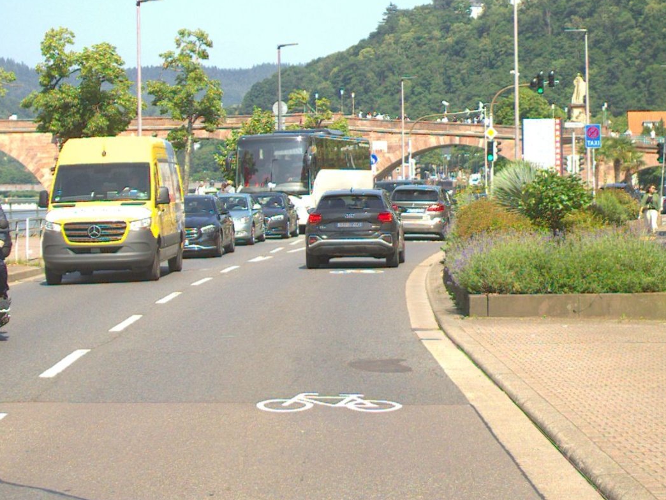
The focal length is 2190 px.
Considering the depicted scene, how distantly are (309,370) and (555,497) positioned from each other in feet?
24.1

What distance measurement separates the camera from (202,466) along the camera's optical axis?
11.8 meters

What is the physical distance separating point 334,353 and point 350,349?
465 millimetres

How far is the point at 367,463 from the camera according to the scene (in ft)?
39.4

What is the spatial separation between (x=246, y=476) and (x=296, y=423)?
2.63 m

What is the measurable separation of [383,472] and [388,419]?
264 cm

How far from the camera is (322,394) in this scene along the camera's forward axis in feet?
52.4

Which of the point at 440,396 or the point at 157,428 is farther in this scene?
the point at 440,396

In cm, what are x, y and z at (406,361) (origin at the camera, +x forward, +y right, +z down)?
(1936, 64, 98)

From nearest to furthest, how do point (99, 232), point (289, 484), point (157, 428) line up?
point (289, 484) → point (157, 428) → point (99, 232)

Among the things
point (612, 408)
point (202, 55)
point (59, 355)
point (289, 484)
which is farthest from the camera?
point (202, 55)

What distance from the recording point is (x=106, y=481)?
11139mm

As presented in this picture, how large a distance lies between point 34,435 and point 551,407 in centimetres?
360

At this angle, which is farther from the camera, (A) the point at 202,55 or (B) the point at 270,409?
(A) the point at 202,55

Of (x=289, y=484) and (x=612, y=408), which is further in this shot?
(x=612, y=408)

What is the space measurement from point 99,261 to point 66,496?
1058 inches

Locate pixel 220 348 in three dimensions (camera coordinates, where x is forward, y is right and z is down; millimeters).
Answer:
(20441, -1051, 919)

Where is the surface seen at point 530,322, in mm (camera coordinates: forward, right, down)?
(23950, 2162, 782)

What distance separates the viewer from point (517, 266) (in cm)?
2462

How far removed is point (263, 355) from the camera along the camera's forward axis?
768 inches

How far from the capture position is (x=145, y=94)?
2639 inches

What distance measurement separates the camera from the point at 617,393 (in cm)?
1568

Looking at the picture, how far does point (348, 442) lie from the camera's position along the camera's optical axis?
13.0 meters
